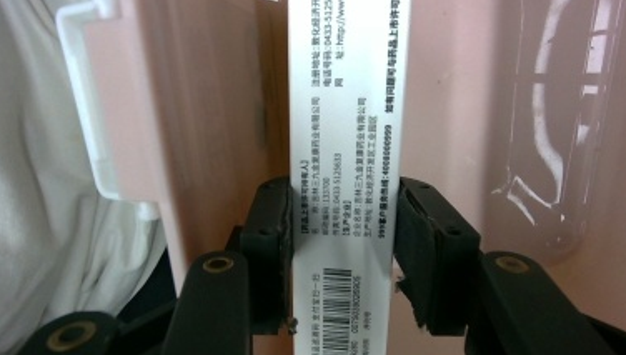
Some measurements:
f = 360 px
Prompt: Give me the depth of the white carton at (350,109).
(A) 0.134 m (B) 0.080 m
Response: B

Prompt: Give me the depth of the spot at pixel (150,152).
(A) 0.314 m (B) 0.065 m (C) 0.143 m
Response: B

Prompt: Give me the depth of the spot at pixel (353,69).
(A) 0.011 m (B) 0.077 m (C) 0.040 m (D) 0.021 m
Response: B

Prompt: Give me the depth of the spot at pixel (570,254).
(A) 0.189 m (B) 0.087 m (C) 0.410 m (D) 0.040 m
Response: A

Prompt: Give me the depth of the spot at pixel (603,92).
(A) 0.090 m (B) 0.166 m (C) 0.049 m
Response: B

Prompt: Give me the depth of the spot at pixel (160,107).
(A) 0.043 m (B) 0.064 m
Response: B

